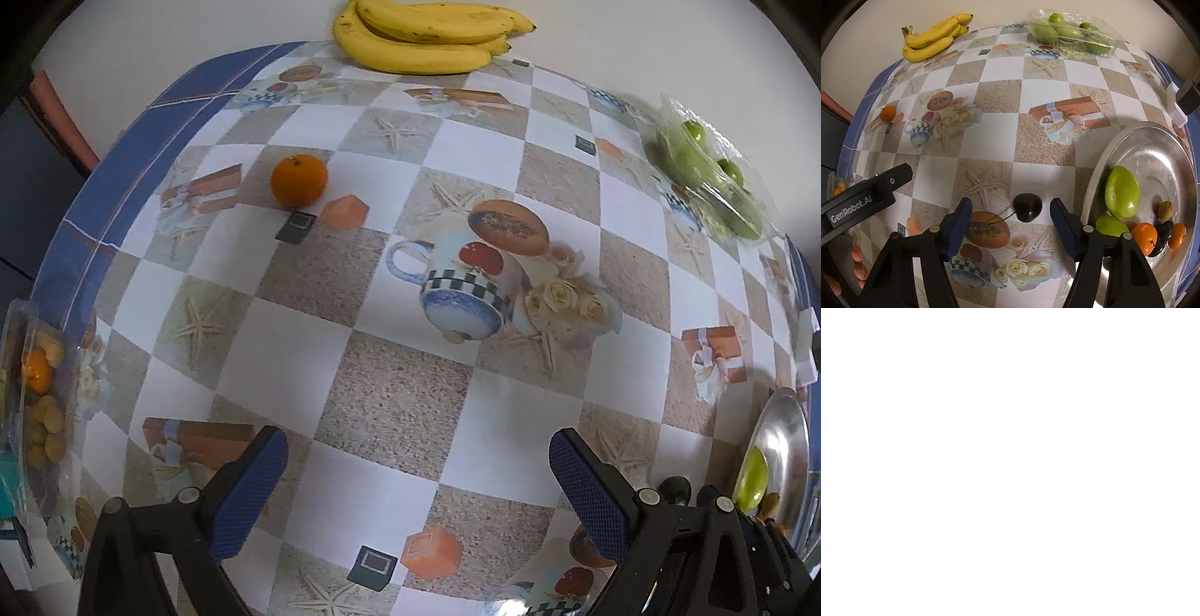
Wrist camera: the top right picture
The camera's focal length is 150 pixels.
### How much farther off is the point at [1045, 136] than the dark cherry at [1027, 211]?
3.5 cm.

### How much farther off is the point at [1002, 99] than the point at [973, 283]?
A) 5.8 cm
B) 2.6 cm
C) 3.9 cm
A)

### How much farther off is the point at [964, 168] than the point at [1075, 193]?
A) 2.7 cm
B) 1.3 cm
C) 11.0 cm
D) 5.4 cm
A)

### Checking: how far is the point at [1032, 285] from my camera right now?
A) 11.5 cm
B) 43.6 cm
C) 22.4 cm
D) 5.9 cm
A)

